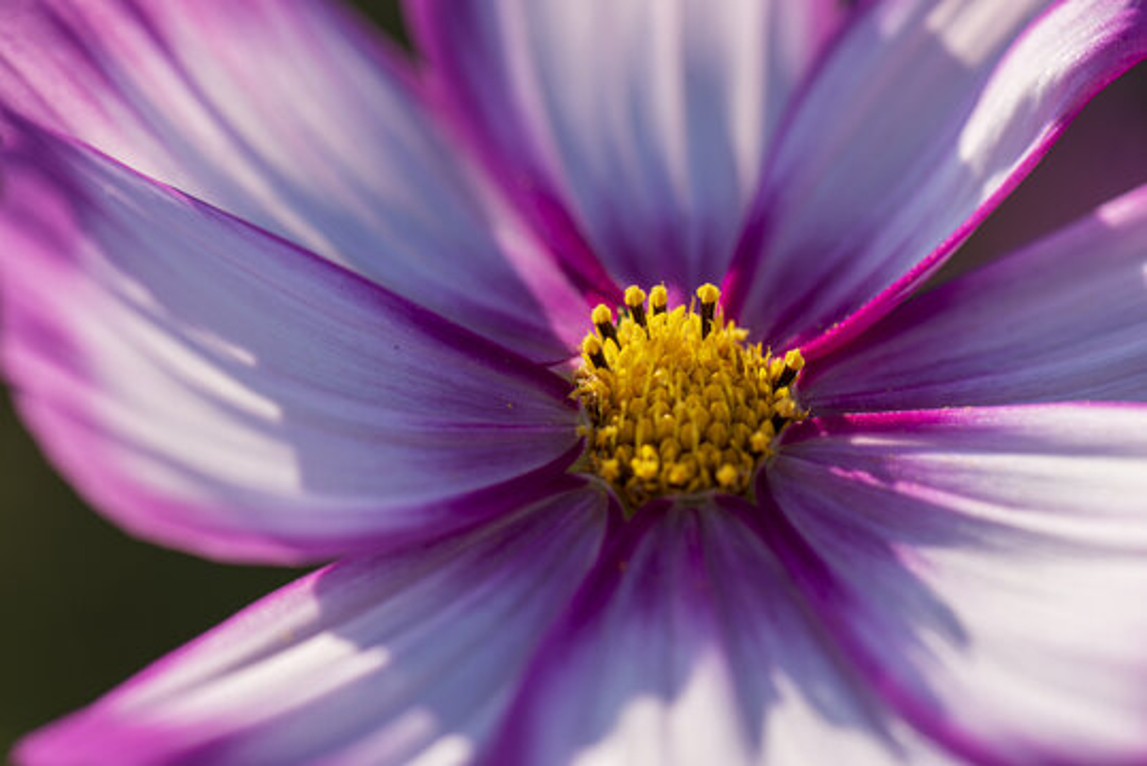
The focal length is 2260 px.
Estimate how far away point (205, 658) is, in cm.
10.2
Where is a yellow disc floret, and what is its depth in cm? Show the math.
Position in the image: (679, 398)
Edge pixels: (577, 371), (801, 418)
Size in pixels = sqrt((801 - 577)^2 + (418 - 371)^2) = 229 px
True size ≈ 1.2 cm
Depth = focal length * true size / size in pixels = 2260 * 1.2 / 229 = 11.8 cm
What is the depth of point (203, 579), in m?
0.15
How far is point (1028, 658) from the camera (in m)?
0.10
